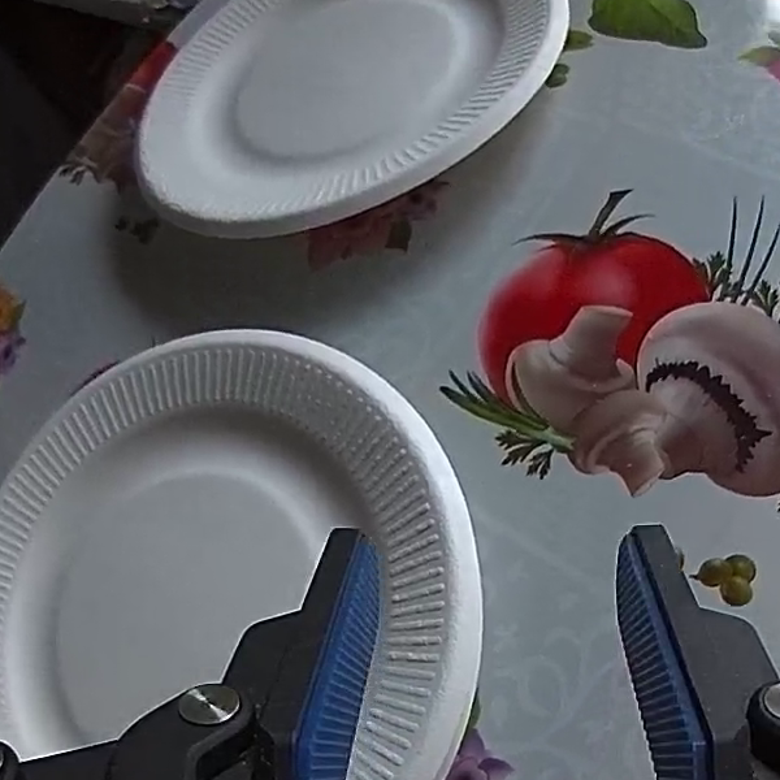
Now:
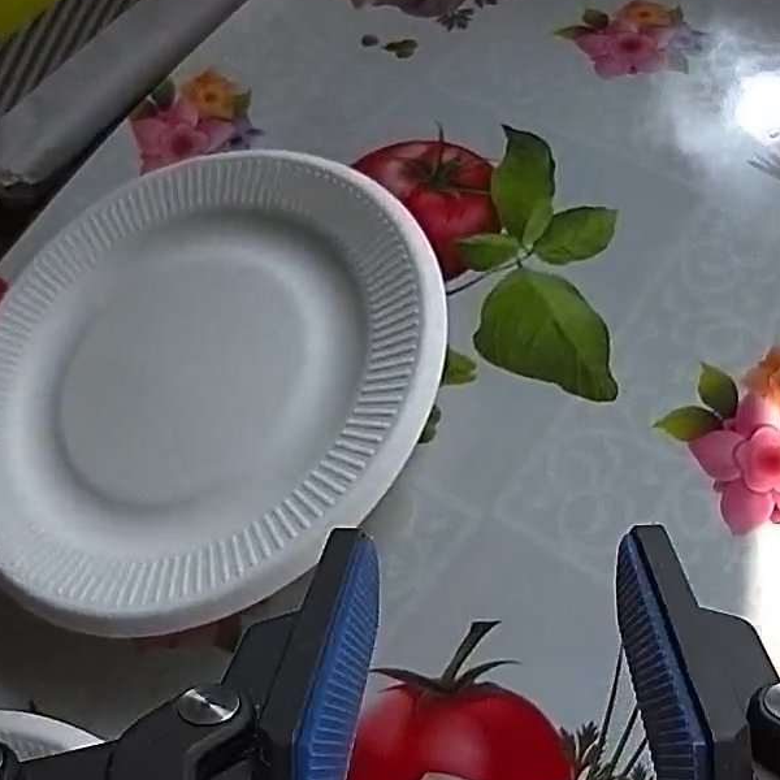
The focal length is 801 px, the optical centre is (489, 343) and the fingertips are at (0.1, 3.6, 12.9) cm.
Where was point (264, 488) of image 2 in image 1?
[421, 126]
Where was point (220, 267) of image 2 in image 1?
[374, 5]
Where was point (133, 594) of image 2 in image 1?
[319, 197]
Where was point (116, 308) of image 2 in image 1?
[283, 47]
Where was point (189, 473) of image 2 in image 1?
[359, 128]
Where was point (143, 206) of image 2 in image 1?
out of view
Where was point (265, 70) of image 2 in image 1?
out of view
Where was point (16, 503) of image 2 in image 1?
[202, 176]
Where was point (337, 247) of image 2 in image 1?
out of view
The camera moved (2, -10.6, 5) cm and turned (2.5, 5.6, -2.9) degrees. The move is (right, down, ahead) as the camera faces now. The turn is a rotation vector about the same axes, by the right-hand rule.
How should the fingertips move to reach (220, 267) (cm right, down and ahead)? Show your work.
Match in image 1: (374, 5)
Lens distortion: too large to triangulate
Depth by eye ≈ 26.6 cm
Right of the camera ≈ -9.3 cm
Down from the camera ≈ -2.6 cm
Offset = (right, down, depth) - fingertips = (-9.3, -2.6, 26.6) - (0.1, 3.6, 12.9) = (-9.4, -6.2, 13.7) cm
Would closing now pinch that exact spot? no
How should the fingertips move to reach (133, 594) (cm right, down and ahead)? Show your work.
Match in image 1: (319, 197)
Lens distortion: too large to triangulate
Depth by eye ≈ 19.1 cm
Right of the camera ≈ -9.5 cm
Down from the camera ≈ 6.7 cm
Offset = (right, down, depth) - fingertips = (-9.5, 6.7, 19.1) - (0.1, 3.6, 12.9) = (-9.6, 3.1, 6.2) cm
Would closing now pinch that exact spot? no
